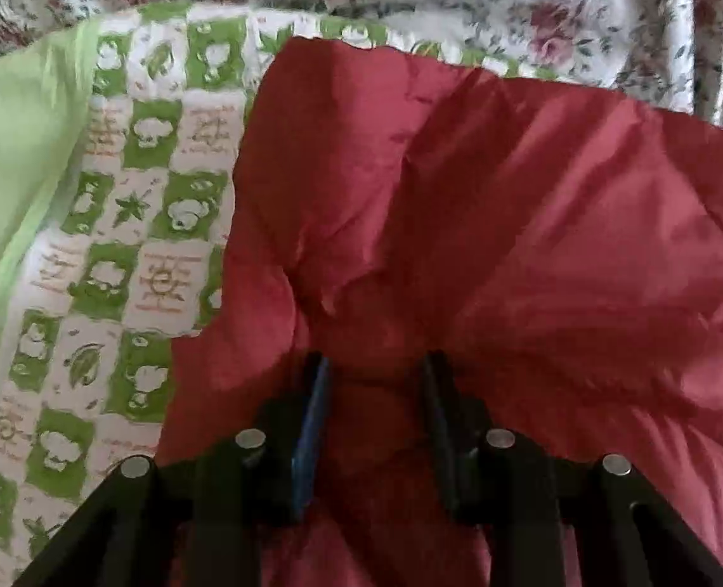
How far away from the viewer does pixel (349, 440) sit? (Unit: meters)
0.099 meters

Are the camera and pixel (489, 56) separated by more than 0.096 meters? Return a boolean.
True

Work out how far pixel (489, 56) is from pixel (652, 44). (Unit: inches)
4.6 inches

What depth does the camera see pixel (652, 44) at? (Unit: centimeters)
15.8 centimeters

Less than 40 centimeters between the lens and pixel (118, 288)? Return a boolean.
True

